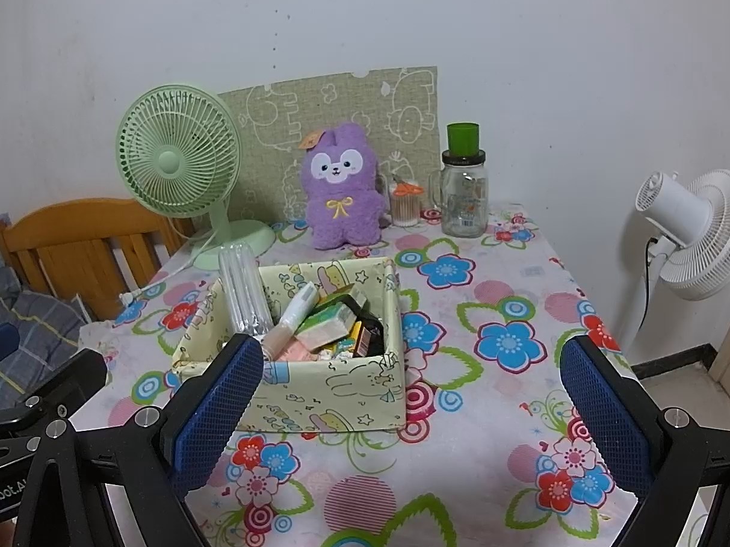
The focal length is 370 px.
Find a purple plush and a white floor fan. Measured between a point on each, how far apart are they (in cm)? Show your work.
Purple plush: pixel (338, 176), depth ≈ 60.7 cm
White floor fan: pixel (709, 221), depth ≈ 55.6 cm
Offset in the image plane ≈ 71.2 cm
Depth offset = 60.7 - 55.6 = 5.1 cm
Total distance = sqrt(offset in the image plane^2 + depth offset^2) = sqrt(71.2^2 + 5.1^2) = 71.4 cm
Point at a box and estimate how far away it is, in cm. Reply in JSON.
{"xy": [358, 395], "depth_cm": 27.0}
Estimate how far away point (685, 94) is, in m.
0.647
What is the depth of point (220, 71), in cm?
60.6
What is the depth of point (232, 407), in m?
0.082
